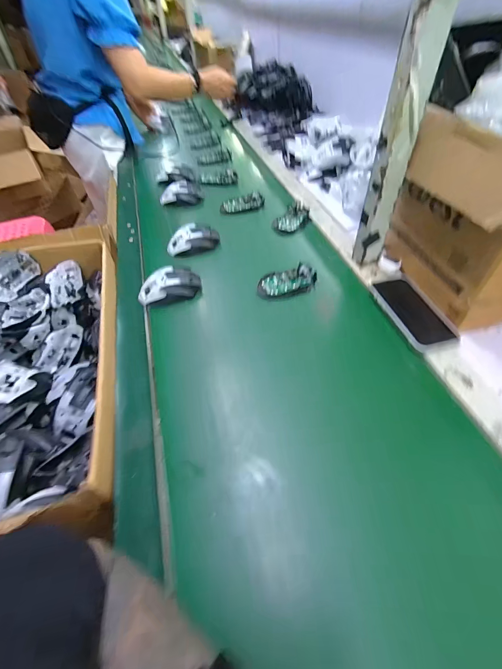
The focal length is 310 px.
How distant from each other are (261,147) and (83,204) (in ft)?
4.855

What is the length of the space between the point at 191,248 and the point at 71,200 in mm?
1722

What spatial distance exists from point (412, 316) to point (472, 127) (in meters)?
0.320

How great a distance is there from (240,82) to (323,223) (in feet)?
3.417

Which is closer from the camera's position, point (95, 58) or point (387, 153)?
point (387, 153)

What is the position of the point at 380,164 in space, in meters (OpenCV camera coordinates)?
(0.202, -0.264, 0.488)

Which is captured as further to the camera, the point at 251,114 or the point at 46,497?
the point at 251,114

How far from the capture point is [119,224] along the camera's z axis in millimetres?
777

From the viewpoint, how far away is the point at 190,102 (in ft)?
4.702

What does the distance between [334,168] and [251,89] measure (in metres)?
0.739

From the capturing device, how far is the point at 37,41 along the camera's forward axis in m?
0.936

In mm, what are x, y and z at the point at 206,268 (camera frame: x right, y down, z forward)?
(-96, -143, 677)

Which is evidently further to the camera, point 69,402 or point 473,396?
point 69,402

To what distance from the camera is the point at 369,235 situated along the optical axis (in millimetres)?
564

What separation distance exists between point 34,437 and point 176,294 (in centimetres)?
30.6

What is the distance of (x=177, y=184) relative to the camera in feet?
2.703

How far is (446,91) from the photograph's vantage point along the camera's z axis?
17.20 inches

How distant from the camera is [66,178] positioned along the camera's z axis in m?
1.853

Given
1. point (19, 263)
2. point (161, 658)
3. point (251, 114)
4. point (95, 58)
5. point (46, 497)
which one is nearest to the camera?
point (161, 658)

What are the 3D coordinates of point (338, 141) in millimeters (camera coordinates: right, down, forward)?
(234, -517, 841)

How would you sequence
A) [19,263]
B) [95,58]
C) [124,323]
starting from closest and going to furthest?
[124,323]
[19,263]
[95,58]

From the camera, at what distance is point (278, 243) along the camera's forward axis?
2.314 feet

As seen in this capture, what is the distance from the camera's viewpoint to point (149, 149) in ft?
3.749
